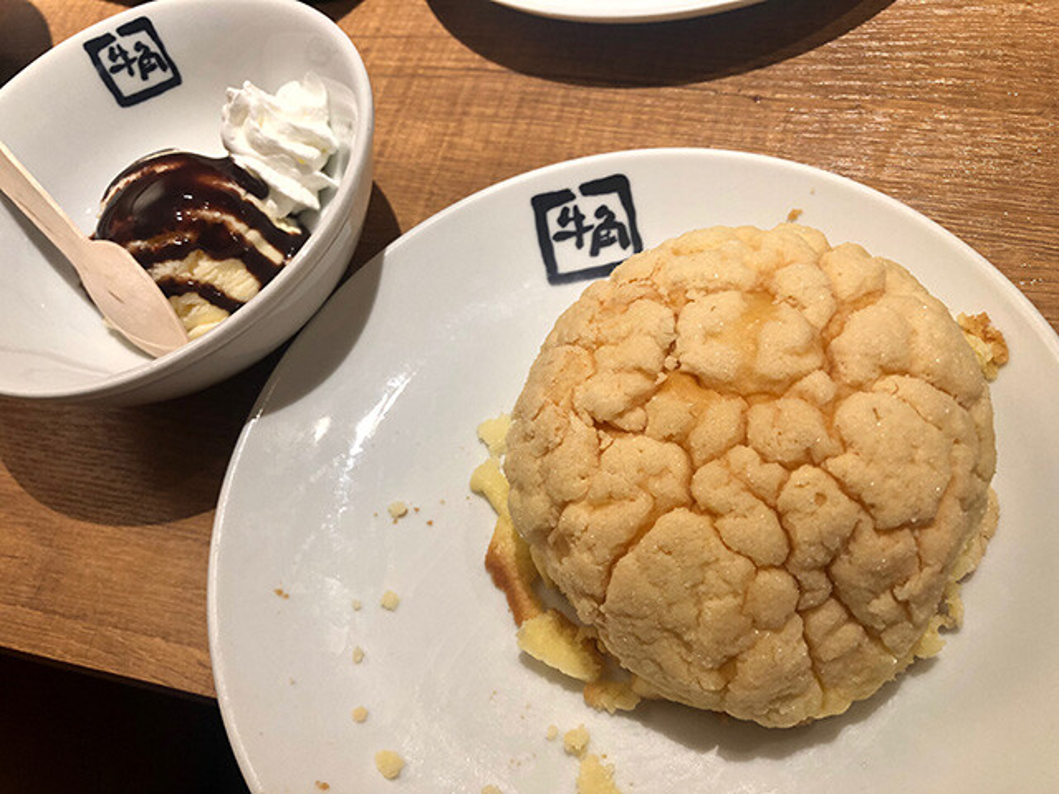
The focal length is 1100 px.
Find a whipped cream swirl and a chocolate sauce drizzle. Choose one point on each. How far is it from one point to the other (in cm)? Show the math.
Whipped cream swirl: at (282, 141), depth ≈ 29.4 cm
Chocolate sauce drizzle: at (182, 224), depth ≈ 28.3 cm
Offset across the image ≈ 3.3 cm
Depth offset = 29.4 - 28.3 = 1.1 cm
Straight-line distance = sqrt(offset across the image^2 + depth offset^2) = sqrt(3.3^2 + 1.1^2) = 3.5 cm
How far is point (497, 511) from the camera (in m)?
0.271
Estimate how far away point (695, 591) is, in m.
0.226
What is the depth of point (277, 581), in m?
0.263
